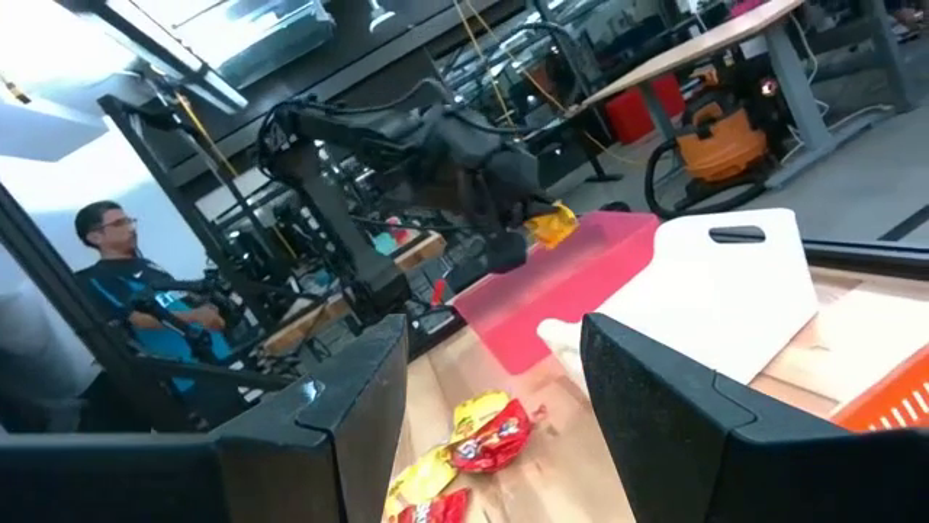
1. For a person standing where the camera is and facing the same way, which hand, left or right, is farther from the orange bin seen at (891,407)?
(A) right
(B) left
B
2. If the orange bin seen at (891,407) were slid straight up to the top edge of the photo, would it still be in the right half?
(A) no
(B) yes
B
